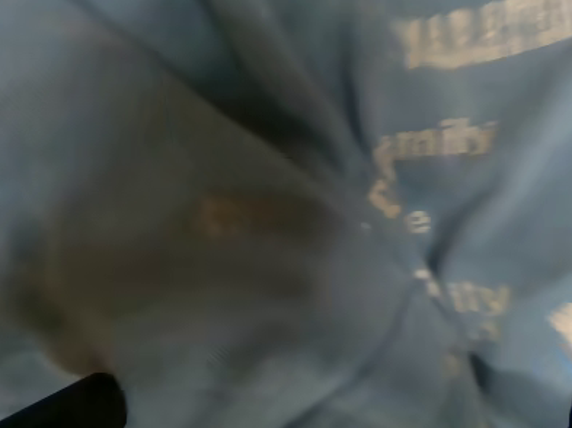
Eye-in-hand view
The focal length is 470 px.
Relative to the camera, the blue cloth seen at (319, 219) sits at a depth of 0.115 m.
Taken left-right from the claw, the blue cloth seen at (319, 219) is located 0.006 m left.
In the wrist camera image, pointing straight at the blue cloth seen at (319, 219) requires the gripper to move up.
